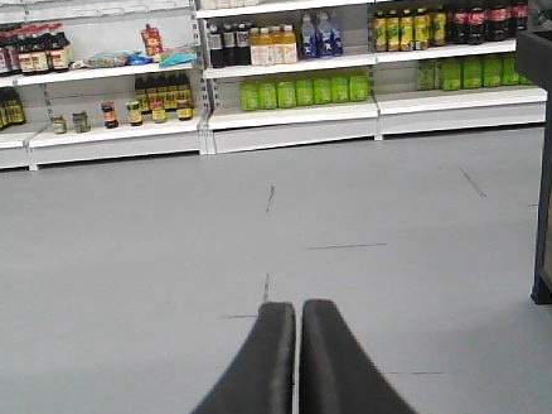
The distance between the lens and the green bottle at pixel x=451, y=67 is 333 cm.
